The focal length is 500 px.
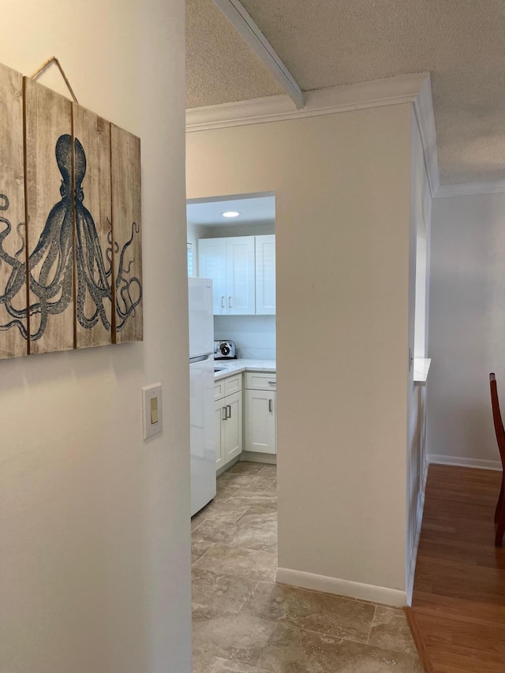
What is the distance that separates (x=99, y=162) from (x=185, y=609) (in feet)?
3.71

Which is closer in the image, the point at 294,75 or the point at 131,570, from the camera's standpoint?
the point at 131,570

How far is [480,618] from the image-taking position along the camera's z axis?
2.32 m

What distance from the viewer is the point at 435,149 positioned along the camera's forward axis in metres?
3.23

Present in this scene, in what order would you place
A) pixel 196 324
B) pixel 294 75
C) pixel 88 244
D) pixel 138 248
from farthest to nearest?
pixel 196 324 → pixel 294 75 → pixel 138 248 → pixel 88 244

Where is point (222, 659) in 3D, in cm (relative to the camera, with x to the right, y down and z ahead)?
(-13, 133, 204)

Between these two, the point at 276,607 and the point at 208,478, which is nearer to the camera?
the point at 276,607

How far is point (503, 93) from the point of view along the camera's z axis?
2.34 m

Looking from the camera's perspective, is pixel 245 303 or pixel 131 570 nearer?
pixel 131 570

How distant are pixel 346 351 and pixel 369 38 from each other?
133 cm

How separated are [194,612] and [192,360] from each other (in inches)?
61.2

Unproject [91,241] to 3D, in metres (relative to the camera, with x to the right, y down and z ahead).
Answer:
(-0.29, -0.17, 0.89)

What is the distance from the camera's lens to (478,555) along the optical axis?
290 centimetres

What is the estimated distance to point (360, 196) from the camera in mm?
2369

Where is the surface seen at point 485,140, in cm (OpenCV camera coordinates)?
(144, -121, 306)

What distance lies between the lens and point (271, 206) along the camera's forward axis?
14.6 ft

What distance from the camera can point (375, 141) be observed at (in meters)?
2.33

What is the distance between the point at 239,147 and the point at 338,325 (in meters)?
1.05

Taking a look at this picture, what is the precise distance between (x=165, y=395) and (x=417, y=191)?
6.60 ft

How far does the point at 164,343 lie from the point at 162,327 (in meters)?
0.04

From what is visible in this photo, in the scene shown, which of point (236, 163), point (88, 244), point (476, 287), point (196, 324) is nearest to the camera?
point (88, 244)

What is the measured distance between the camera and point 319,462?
2533 mm

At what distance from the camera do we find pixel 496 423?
306cm
